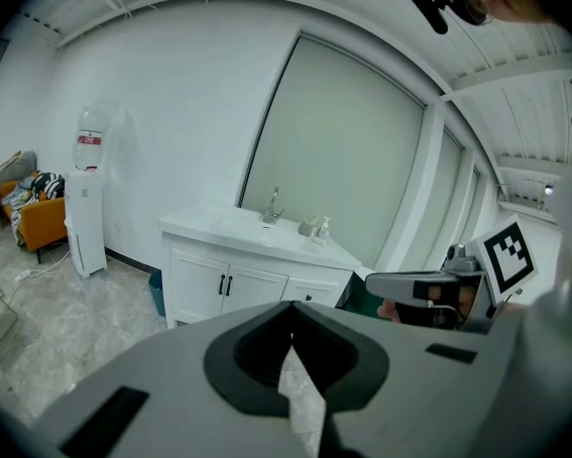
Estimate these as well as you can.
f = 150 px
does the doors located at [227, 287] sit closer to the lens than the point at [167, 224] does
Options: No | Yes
No
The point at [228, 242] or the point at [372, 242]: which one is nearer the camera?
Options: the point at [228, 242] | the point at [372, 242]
the point at [228, 242]
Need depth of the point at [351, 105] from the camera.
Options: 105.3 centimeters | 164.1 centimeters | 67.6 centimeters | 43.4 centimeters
105.3 centimeters
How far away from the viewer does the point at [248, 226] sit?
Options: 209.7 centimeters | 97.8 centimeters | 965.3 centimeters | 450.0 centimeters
97.8 centimeters
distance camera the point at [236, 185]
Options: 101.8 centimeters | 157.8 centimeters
101.8 centimeters
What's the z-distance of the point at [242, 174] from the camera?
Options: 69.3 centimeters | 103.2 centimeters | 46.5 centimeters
103.2 centimeters
